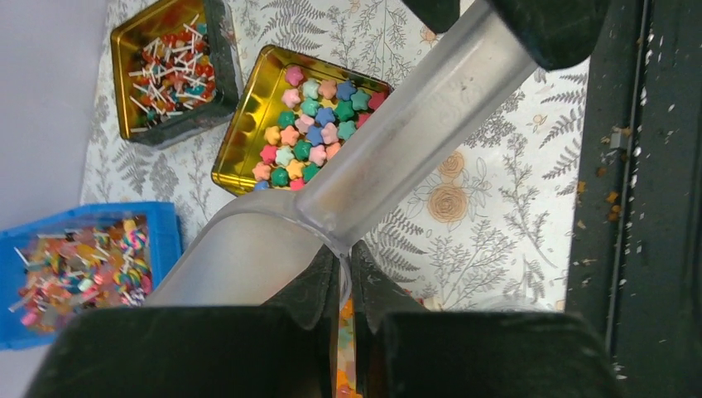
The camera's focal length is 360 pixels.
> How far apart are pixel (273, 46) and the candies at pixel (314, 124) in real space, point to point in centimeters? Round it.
9
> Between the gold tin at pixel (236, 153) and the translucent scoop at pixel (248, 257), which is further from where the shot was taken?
gold tin
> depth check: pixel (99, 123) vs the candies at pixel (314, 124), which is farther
pixel (99, 123)
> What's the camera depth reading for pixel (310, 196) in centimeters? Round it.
11
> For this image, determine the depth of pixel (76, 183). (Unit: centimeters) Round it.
58
